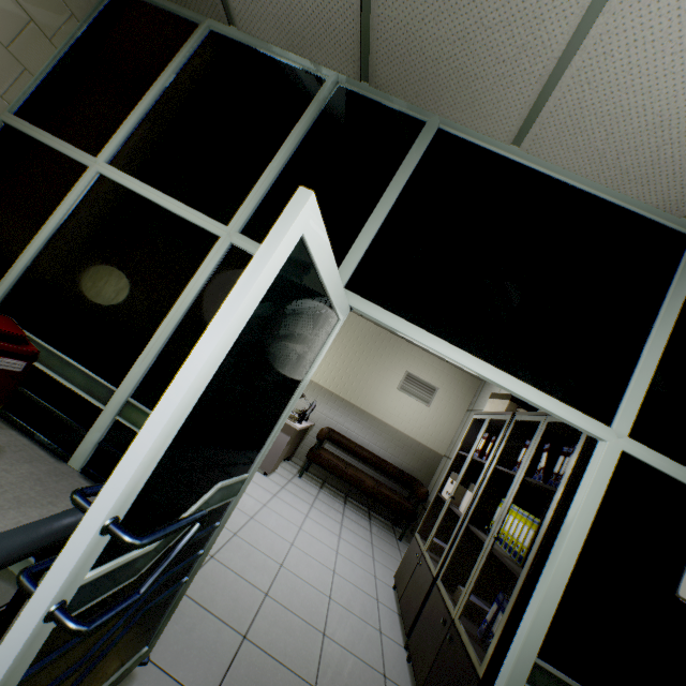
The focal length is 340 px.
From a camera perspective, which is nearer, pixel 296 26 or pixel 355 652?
pixel 296 26

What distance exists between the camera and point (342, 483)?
676cm

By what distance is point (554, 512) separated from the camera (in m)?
1.97

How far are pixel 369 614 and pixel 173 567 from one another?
242 cm

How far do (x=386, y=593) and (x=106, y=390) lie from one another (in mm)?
3481

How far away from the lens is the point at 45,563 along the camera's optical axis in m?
0.91

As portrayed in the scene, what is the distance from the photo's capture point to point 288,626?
2375 mm

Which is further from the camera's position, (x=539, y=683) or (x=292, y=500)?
(x=292, y=500)

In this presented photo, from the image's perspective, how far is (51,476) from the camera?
1.29 meters

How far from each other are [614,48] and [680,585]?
217 cm

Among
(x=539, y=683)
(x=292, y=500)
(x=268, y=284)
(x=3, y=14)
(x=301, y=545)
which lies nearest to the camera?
(x=268, y=284)

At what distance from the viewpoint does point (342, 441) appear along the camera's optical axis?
6.77m

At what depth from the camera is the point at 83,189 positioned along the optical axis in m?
2.10

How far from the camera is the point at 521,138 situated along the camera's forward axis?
1957 millimetres

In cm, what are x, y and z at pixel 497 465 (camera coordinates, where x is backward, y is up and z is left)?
(-297, -106, -134)

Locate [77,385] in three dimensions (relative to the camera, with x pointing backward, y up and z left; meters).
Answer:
(-1.88, -0.23, 1.45)

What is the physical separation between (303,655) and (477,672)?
106 centimetres

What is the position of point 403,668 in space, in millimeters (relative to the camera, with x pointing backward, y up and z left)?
(-2627, -2492, -464)

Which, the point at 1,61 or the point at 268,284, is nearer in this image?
the point at 268,284

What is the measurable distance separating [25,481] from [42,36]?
9.24 ft

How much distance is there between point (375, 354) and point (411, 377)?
877mm

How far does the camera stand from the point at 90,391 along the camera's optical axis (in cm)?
187

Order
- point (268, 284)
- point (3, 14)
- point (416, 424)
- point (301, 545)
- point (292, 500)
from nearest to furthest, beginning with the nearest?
1. point (268, 284)
2. point (3, 14)
3. point (301, 545)
4. point (292, 500)
5. point (416, 424)
